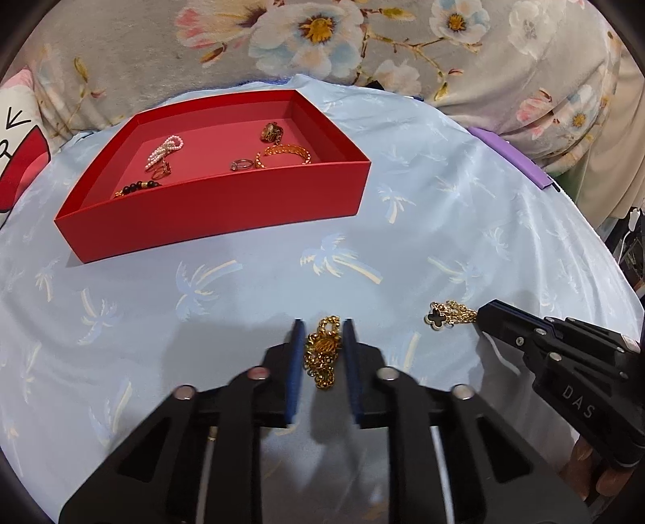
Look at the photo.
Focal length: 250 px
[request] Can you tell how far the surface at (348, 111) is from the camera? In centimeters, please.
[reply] The depth is 34.3 cm.
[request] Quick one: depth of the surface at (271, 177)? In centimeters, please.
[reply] I'd estimate 14.5 cm.
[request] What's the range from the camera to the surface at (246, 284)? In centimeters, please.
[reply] The surface at (246, 284) sits about 14.4 cm away.
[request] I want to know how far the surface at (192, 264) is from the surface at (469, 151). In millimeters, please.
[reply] The distance is about 449 mm.
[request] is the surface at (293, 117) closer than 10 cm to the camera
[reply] no
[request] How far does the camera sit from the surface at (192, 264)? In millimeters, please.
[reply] Looks like 148 mm.
